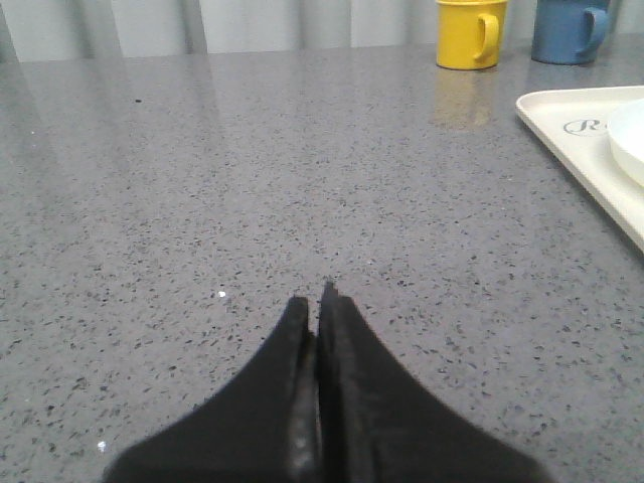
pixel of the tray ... (574, 136)
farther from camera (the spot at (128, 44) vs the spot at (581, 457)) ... The spot at (128, 44).
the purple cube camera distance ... Not found.
